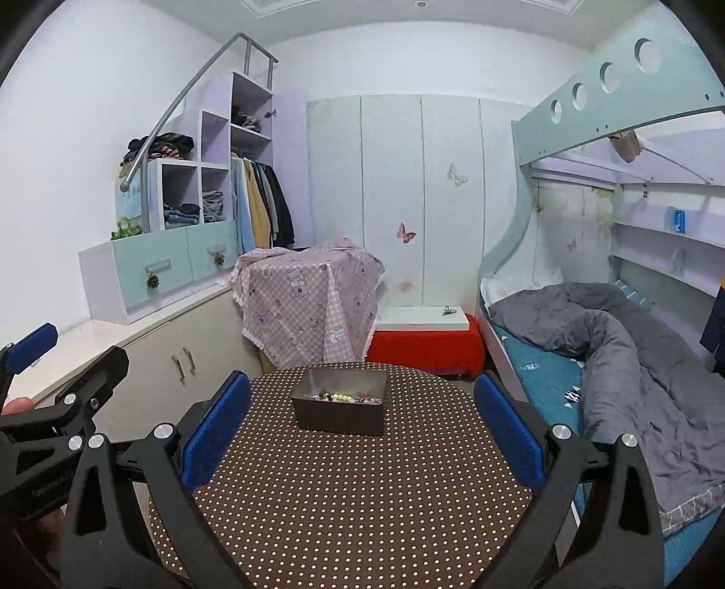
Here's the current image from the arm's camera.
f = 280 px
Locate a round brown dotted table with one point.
(354, 490)

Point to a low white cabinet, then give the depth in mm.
(150, 358), 706 mm

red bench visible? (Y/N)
Y

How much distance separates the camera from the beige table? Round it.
no beige table in this image

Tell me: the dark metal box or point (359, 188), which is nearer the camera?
the dark metal box

